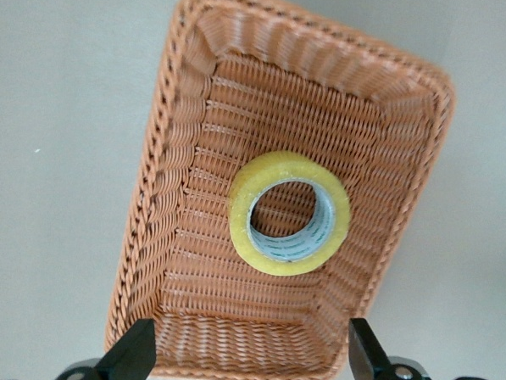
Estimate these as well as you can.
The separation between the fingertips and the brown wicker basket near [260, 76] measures 22.5 cm.
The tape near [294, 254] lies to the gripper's right.
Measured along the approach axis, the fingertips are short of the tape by 15.4 cm.
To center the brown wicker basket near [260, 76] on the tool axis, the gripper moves 0.2 cm left and 16.5 cm up.
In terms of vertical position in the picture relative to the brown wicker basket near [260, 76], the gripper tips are further down.
